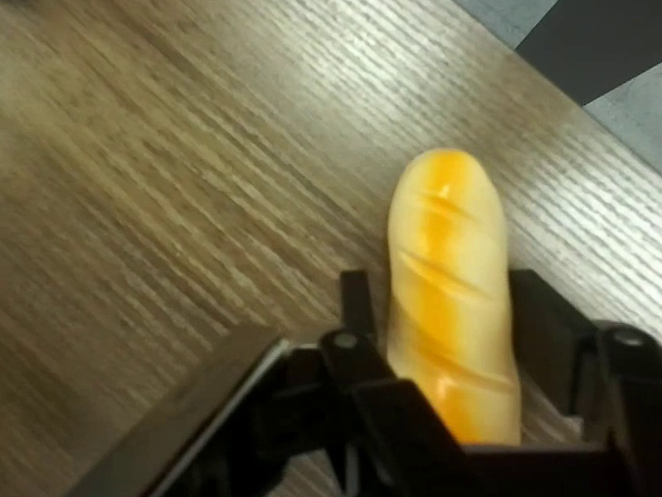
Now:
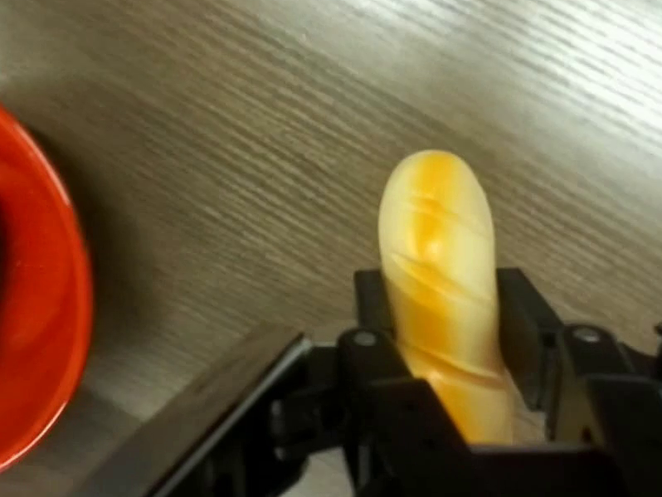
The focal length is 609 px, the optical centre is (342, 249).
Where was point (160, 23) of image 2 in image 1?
[79, 262]
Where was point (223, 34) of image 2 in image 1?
[160, 296]
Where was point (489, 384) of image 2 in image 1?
moved
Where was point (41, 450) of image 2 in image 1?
out of view
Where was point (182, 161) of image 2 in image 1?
[65, 446]
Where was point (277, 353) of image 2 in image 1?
on the gripper
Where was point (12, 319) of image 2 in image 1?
out of view
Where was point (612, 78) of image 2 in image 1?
hidden
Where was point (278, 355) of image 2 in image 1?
on the gripper
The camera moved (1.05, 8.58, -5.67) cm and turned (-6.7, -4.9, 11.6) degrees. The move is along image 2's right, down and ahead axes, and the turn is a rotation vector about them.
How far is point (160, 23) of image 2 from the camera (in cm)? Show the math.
Same point in image 1: (79, 262)
Lens distortion: small
With the camera's turn undone = (79, 262) rotated by (6.7, 4.9, -11.6) degrees = (139, 238)
Disparity in y = 238 - 23 = 215 px
Pixels from centre = 238 - 249 = -11 px
Depth = (focal length * move down - pixels from centre * move ahead) / disparity = (609 * 8.58 - (-11) * (-5.67)) / 215 = (5225.22 - 62.37) / 215 = 5162.85 / 215 = 24.0 cm
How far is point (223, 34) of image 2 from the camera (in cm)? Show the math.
Same point in image 1: (160, 296)
Lens distortion: small
With the camera's turn undone = (160, 296) rotated by (6.7, 4.9, -11.6) degrees = (222, 254)
Disparity in y = 254 - 34 = 220 px
Pixels from centre = 254 - 249 = 5 px
Depth = (focal length * move down - pixels from centre * move ahead) / disparity = (609 * 8.58 - 5 * (-5.67)) / 220 = (5225.22 - (-28.35)) / 220 = 5253.57 / 220 = 23.9 cm
